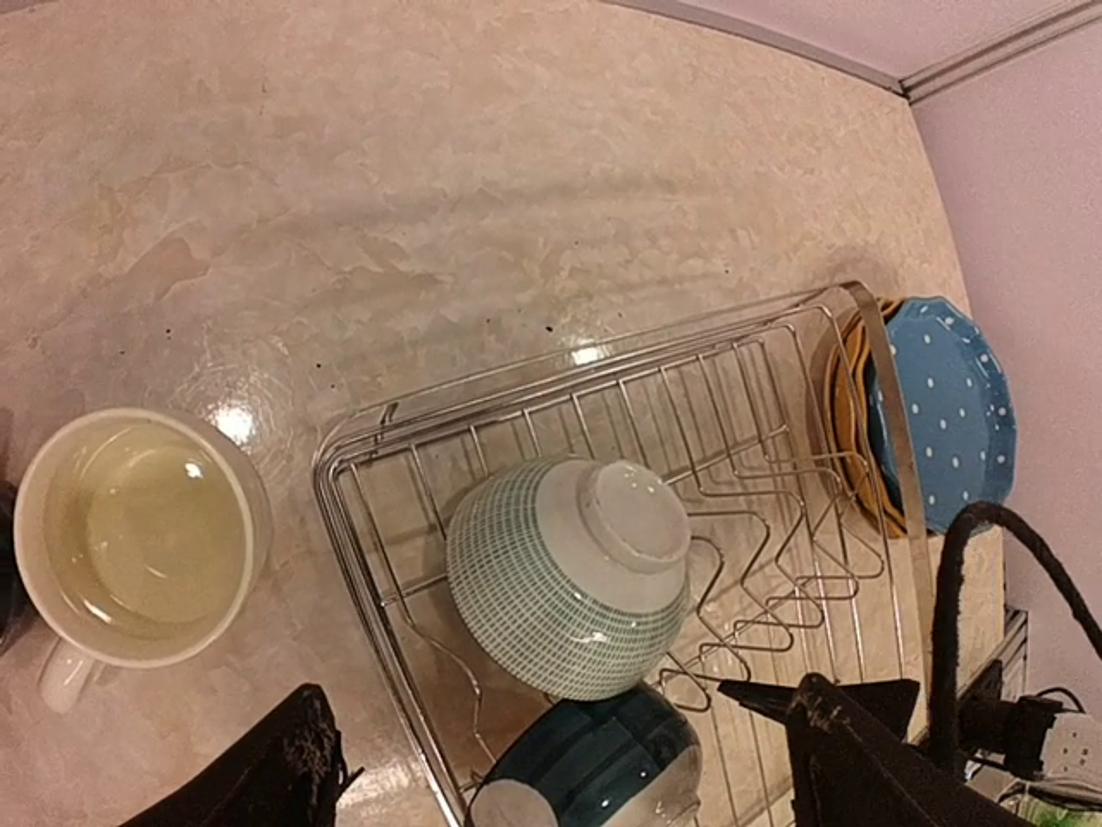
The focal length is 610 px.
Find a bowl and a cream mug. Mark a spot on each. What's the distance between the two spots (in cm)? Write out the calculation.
Bowl: pixel (569, 584), depth: about 21.0 cm
Cream mug: pixel (143, 516), depth: about 23.3 cm
Difference in the image plane: about 19.4 cm
Depth difference = 23.3 - 21.0 = 2.3 cm
Straight-line distance = sqrt(difference in the image plane^2 + depth difference^2) = sqrt(19.4^2 + 2.3^2) = 19.5 cm
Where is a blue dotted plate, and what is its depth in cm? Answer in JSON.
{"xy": [951, 374], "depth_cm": 43.3}
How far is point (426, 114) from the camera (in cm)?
31.7
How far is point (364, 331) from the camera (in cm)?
29.3
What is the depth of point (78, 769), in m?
0.199
